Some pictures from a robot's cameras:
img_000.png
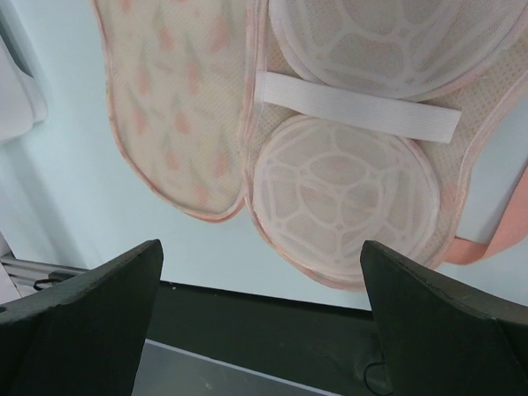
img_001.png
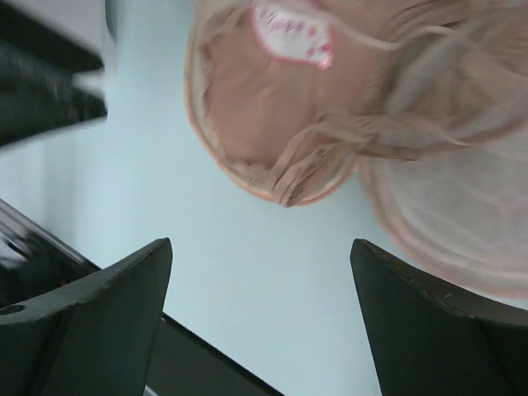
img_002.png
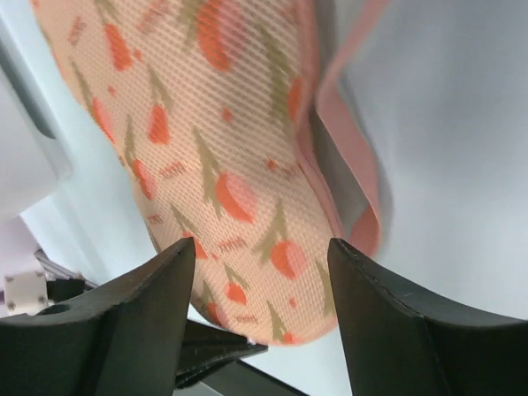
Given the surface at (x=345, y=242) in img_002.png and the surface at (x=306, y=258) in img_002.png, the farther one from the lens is the surface at (x=306, y=258) in img_002.png.
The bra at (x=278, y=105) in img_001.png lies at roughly 259 millimetres from the camera.
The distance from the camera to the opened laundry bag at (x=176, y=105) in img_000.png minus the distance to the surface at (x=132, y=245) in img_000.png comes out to -146 millimetres.
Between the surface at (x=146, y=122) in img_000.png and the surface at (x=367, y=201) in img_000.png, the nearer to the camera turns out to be the surface at (x=367, y=201) in img_000.png.
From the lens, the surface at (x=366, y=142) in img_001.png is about 231 millimetres away.
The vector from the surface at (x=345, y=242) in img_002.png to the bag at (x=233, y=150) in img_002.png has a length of 74 millimetres.
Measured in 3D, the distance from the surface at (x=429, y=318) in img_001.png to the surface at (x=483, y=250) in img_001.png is 162 millimetres.
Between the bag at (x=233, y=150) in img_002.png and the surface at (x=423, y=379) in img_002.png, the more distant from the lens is the bag at (x=233, y=150) in img_002.png.
